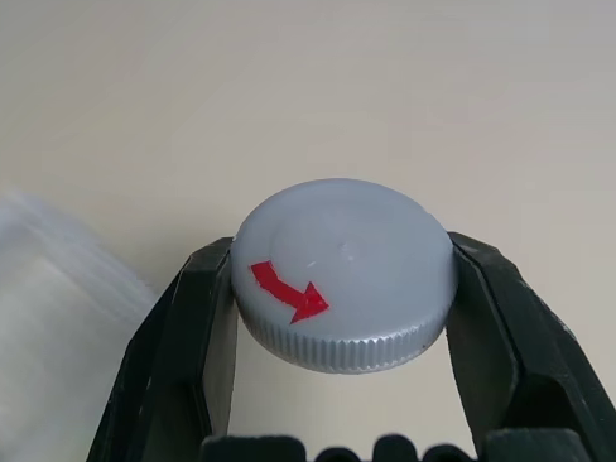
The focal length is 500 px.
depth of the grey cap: 10.8 centimeters.
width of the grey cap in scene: 5.0 centimeters.
